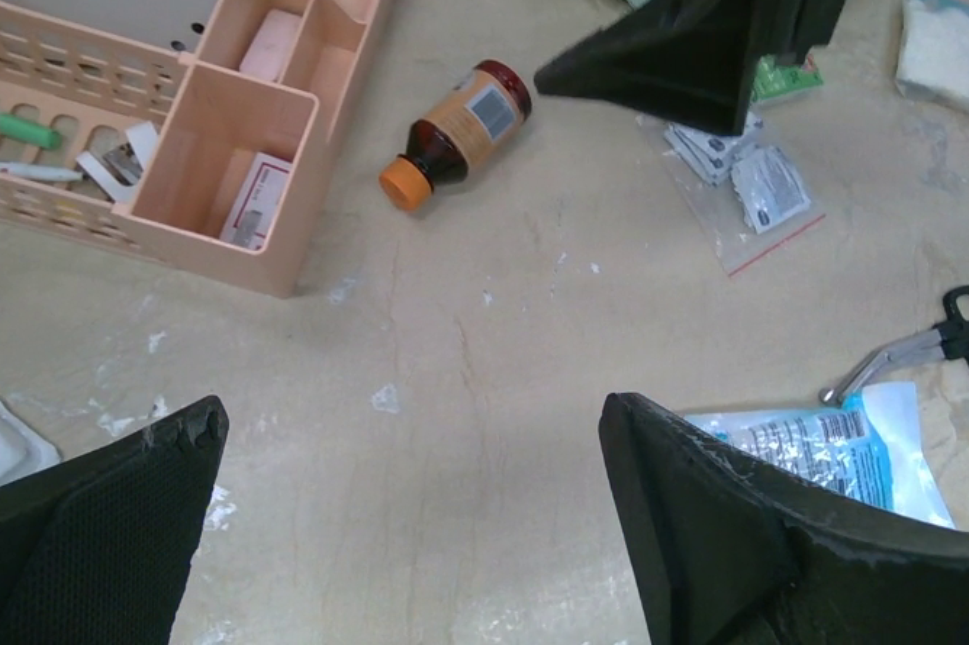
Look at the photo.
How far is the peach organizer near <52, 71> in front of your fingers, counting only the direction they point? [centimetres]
Projected onto the approach axis, the distance from the fingertips to the peach organizer near <52, 71> comes to 24 cm.
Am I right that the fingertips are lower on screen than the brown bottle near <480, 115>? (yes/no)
Yes.
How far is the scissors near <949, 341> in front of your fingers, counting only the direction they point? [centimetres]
Projected onto the approach axis, the distance from the fingertips to the scissors near <949, 341> comes to 17 cm.
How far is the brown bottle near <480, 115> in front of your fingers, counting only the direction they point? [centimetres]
Projected onto the approach axis, the distance from the fingertips to the brown bottle near <480, 115> comes to 24 cm.
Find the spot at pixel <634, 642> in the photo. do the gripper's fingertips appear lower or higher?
In the photo, the gripper's fingertips appear higher than the spot at pixel <634, 642>.
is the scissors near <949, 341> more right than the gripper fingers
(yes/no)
yes
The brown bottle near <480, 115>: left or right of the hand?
The side of the gripper that the brown bottle near <480, 115> is on is the right.
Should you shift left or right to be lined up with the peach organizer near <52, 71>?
From the hand's current position, the peach organizer near <52, 71> is to the left.
